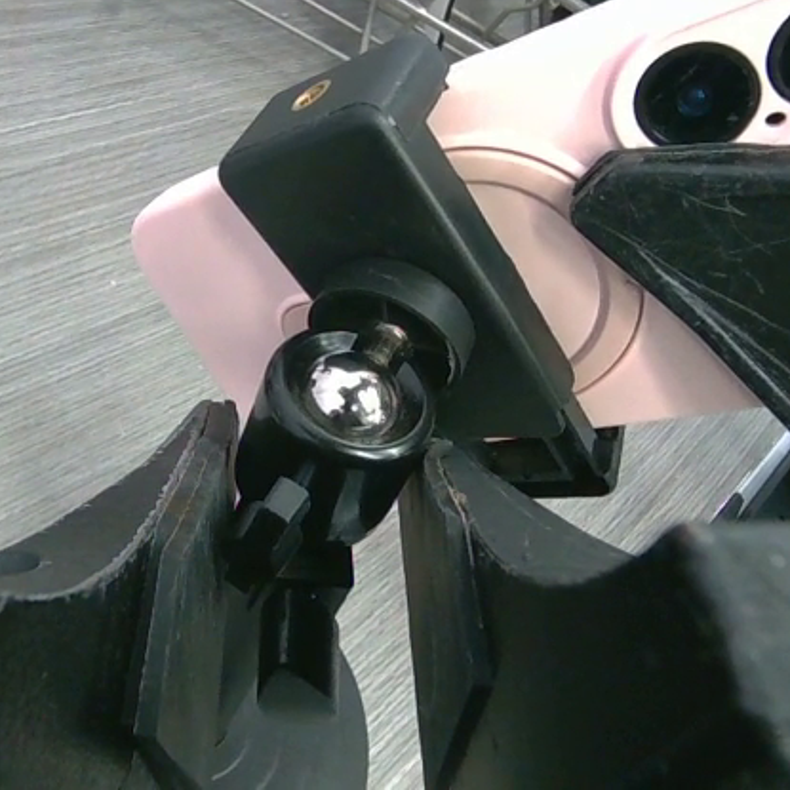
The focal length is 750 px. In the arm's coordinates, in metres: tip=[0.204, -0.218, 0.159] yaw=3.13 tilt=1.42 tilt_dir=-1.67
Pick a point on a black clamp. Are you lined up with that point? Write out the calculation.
Black clamp: at (389, 219)
Where the gripper would land, going straight down: (316, 428)
Gap right in the picture ≈ -0.011 m (as if seen from straight overhead; perspective puts the point's pixel right of the landing spot)
Gap up in the picture ≈ 0.016 m
Picture right, in the arm's axes = (cos(yaw), sin(yaw)) = (cos(3.13), sin(3.13)) = (-1.000, 0.012)
Picture up, in the arm's axes = (-sin(yaw), cos(yaw)) = (-0.012, -1.000)
Move = gap right * picture right + gap up * picture up = -0.011 * (-1.000, 0.012) + 0.016 * (-0.012, -1.000) = (0.011, -0.016) m
Target = tip + move = (0.204, -0.218) + (0.011, -0.016) = (0.215, -0.234) m
Length of the move = sqrt(0.011^2 + (-0.016)^2) = 0.019 m
Lined up (within 0.02 m)? 0.019 < 0.02, so yes
